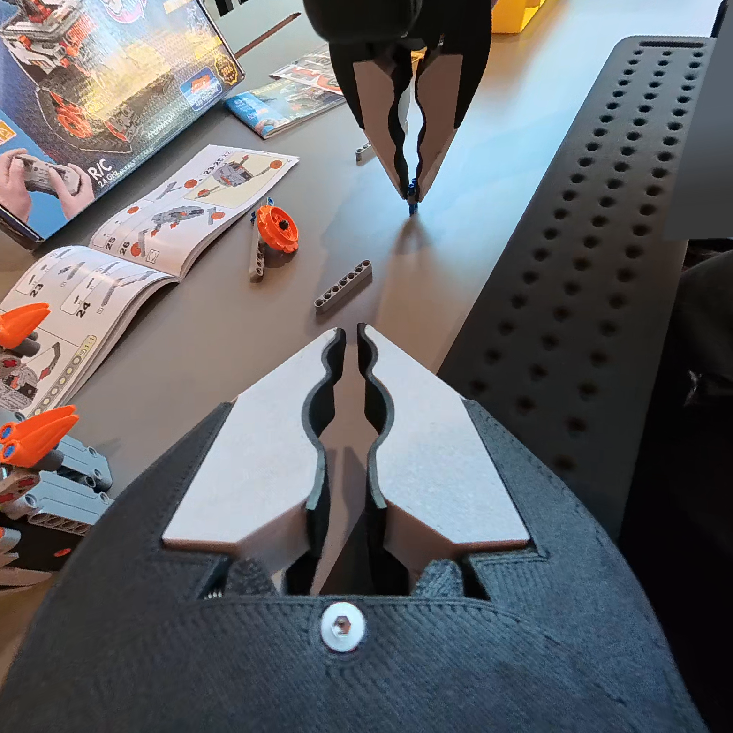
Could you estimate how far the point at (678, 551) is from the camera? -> It's roughly 7.3 inches from the lens.
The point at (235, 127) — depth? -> Depth: 17.4 inches.
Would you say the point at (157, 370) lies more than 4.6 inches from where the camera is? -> yep
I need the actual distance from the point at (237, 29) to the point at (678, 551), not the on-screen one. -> My estimate is 35.0 inches.
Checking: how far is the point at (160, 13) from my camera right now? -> Looks like 15.0 inches.
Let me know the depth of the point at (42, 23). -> Somewhere near 12.3 inches.
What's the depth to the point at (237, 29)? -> I'd say 25.2 inches.
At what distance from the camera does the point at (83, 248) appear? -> I'd say 13.0 inches.
